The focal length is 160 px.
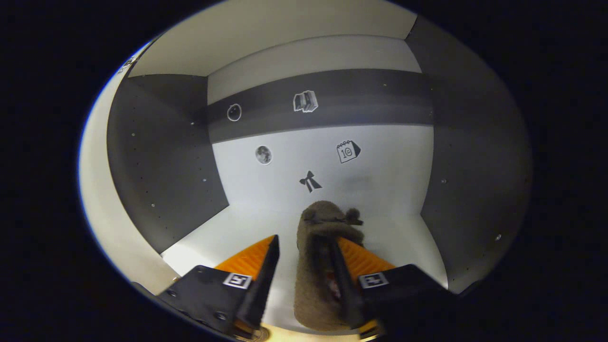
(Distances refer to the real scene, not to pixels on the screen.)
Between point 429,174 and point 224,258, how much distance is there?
16.18 inches

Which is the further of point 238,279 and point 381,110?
point 381,110

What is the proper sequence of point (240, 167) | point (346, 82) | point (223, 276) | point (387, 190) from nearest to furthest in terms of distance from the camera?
point (223, 276), point (346, 82), point (387, 190), point (240, 167)

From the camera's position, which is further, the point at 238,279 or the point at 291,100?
the point at 291,100

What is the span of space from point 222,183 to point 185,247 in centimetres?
22.6

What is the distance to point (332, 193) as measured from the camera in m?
0.293

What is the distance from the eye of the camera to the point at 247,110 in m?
0.282

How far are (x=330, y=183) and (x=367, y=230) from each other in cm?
12.6

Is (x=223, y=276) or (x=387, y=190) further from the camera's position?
(x=387, y=190)

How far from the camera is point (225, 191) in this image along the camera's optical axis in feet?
1.272

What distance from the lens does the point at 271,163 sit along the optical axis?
0.309 metres

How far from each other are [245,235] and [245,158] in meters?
0.190

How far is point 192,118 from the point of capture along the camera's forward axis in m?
0.272

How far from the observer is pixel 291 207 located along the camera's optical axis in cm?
33.5

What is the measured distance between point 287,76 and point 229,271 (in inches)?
13.06

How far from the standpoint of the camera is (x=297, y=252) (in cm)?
21.7

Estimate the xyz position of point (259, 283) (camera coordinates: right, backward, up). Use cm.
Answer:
(-2.7, -6.6, -7.4)

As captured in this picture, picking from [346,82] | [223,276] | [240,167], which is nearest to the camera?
[223,276]

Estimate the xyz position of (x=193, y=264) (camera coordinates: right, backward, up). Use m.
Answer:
(-0.197, -0.165, -0.180)

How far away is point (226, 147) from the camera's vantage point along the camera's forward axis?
1.088 ft

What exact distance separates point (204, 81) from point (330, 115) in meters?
0.362

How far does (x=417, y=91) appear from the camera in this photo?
0.572 feet

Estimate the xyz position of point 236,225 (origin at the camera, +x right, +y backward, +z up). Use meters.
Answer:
(-0.155, -0.304, -0.132)
